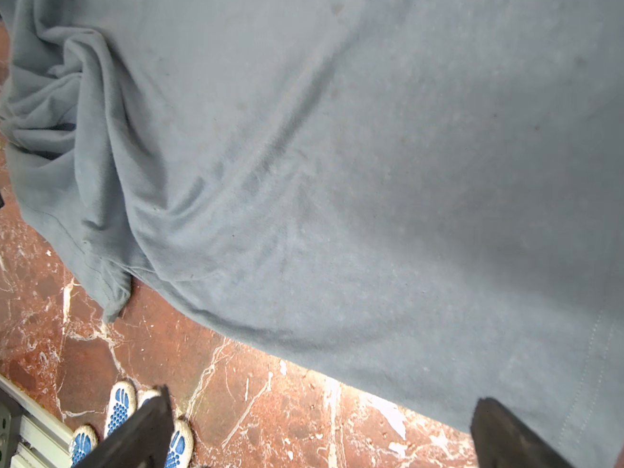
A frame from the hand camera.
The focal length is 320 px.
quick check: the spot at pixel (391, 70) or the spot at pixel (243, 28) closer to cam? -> spot at pixel (391, 70)
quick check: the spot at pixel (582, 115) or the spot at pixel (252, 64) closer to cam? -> spot at pixel (582, 115)
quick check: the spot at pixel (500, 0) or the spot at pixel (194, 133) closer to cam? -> spot at pixel (500, 0)
